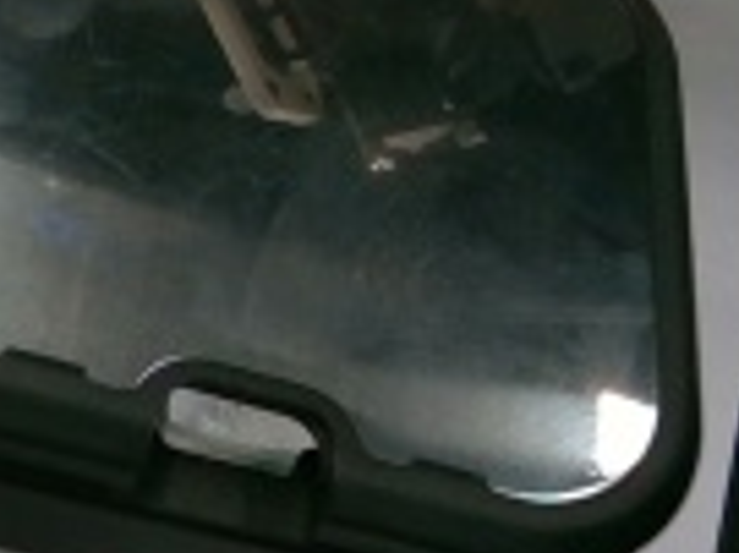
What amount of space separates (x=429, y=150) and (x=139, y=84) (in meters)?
0.03

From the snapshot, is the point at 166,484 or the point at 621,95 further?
the point at 621,95

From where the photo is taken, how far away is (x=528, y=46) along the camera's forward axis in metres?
0.11

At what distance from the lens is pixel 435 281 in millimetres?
108

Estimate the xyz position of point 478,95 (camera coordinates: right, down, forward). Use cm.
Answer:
(0.9, -1.5, 10.8)

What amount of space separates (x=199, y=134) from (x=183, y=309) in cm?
1.5

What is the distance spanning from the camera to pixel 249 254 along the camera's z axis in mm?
103

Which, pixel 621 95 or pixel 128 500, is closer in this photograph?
pixel 128 500

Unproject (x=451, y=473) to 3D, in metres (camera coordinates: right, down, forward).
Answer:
(0.006, 0.016, 0.098)

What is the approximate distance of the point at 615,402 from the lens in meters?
0.11

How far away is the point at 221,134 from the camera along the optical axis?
0.340ft

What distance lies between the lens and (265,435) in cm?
9.5

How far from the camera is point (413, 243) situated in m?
0.11

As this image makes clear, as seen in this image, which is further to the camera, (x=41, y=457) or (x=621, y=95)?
(x=621, y=95)

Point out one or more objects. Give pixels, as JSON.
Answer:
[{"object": "black-rimmed clear lid", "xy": [254, 166]}]

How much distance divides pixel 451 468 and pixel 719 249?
158 millimetres

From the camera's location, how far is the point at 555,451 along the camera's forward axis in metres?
0.10

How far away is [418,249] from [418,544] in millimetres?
27
